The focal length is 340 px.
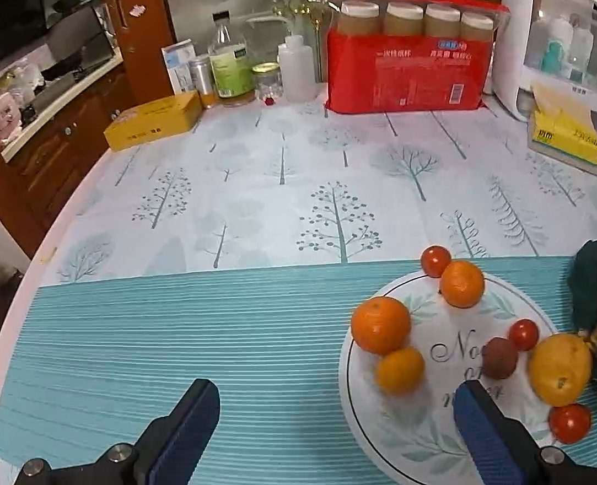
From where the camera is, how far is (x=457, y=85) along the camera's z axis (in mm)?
491

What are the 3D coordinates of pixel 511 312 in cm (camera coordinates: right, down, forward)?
(18.8, 5.7, 25.3)

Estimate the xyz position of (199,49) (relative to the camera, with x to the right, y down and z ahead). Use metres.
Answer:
(-0.220, -0.424, 0.631)

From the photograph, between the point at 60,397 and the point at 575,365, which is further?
the point at 60,397

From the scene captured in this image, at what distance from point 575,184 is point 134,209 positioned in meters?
0.633

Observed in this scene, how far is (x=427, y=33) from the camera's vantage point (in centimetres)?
43.3

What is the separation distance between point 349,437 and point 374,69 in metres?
0.486

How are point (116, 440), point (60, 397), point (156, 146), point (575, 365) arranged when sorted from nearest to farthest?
point (575, 365) < point (116, 440) < point (60, 397) < point (156, 146)

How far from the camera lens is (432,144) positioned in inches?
17.85

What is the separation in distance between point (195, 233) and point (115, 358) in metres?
0.162

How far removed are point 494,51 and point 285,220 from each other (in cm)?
55.5

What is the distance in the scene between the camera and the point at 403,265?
305 millimetres

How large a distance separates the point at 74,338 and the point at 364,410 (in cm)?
30.1

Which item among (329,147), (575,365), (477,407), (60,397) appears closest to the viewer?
(477,407)

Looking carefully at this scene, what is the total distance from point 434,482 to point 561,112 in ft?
1.757

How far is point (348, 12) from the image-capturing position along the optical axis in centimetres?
40.1

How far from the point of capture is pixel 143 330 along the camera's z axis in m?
0.291

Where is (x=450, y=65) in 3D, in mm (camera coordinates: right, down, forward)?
(234, -299, 459)

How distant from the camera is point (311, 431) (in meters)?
0.212

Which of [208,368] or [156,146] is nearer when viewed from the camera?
[208,368]

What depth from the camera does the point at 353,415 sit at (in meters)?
0.216

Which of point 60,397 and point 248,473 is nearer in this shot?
point 248,473

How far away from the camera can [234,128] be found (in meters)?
0.554
